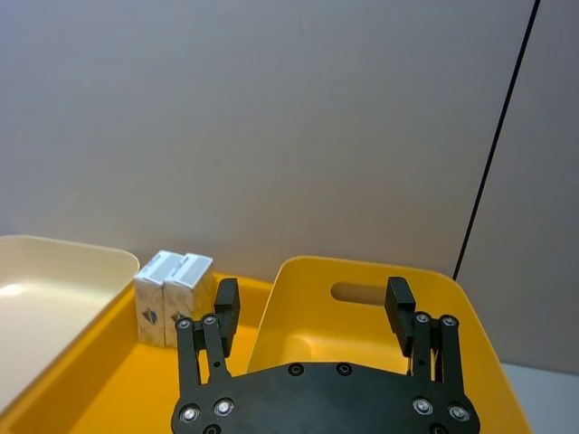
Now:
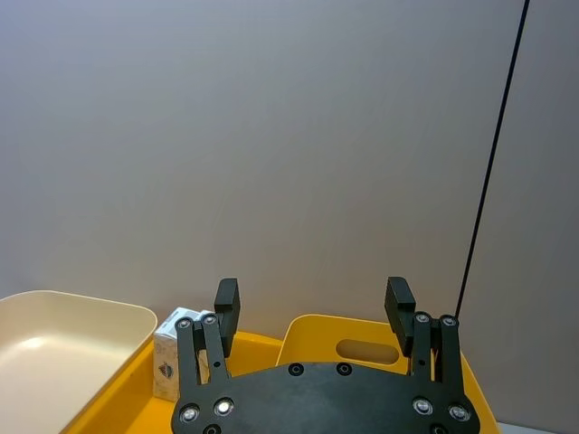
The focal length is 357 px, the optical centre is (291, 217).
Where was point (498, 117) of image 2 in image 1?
[528, 23]
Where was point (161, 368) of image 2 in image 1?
[144, 313]
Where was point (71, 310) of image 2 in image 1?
[48, 256]
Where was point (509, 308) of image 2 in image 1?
[518, 248]
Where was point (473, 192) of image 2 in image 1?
[489, 117]
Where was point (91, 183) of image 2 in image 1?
[53, 114]
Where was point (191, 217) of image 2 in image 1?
[168, 151]
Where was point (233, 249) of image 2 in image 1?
[217, 186]
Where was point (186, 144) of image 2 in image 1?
[157, 64]
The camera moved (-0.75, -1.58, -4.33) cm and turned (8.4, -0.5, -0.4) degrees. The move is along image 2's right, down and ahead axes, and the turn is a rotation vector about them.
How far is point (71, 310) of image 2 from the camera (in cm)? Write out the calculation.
In image 1: (48, 256)
Lens distortion: small
With the camera's turn undone = (48, 256) rotated by (-8.4, 0.5, 0.4) degrees = (46, 308)
Disparity in x = 46 − 71 = -25 px
Pixels from centre = 46 − 291 = -245 px
Depth = (focal length × move right − pixels from centre × move ahead) ÷ disparity = (357 × (-0.75) − (-245) × (-4.33)) ÷ (-25) = (-267.75 − 1060.85) ÷ (-25) = -1328.6 ÷ (-25) = 53.1 cm
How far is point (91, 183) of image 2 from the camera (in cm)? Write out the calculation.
In image 1: (53, 114)
Lens distortion: small
With the camera's turn undone = (53, 114) rotated by (-8.4, 0.5, 0.4) degrees = (65, 168)
Disparity in x = 65 − 91 = -26 px
Pixels from centre = 65 − 291 = -226 px
Depth = (focal length × move right − pixels from centre × move ahead) ÷ disparity = (357 × (-0.75) − (-226) × (-4.33)) ÷ (-26) = (-267.75 − 978.58) ÷ (-26) = -1246.33 ÷ (-26) = 47.9 cm
